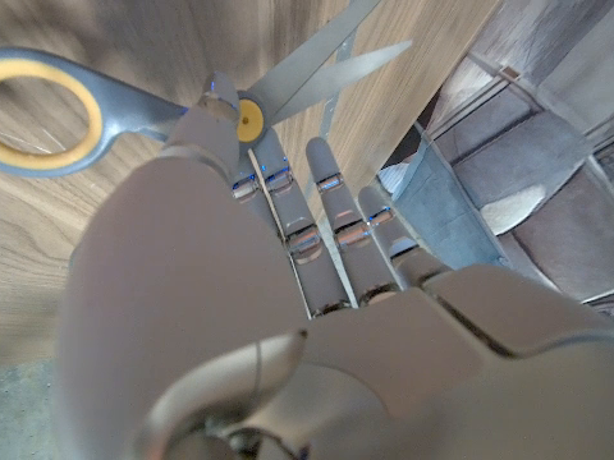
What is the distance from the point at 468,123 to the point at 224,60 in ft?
1.495

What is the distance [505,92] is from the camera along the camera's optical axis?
446 millimetres

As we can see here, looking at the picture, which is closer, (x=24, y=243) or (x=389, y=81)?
(x=24, y=243)

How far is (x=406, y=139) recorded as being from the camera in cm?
65.8

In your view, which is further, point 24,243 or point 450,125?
point 450,125

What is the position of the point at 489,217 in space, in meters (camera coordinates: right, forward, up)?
(0.334, 0.562, 0.020)

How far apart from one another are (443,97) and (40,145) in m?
0.557

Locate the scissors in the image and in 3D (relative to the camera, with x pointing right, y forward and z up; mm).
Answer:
(141, 118), at (-70, 115, 43)

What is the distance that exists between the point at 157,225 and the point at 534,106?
0.539 m

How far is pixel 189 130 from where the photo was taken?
0.270ft

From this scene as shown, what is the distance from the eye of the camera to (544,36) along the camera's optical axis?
384 mm

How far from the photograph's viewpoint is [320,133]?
1.161 ft

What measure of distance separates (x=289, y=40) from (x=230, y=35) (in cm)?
5.0

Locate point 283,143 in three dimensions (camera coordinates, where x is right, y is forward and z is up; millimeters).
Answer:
(-28, 314, 87)

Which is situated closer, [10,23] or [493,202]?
[10,23]

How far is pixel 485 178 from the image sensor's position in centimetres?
52.8

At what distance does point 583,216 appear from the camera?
0.461 meters

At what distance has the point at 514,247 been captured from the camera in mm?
555
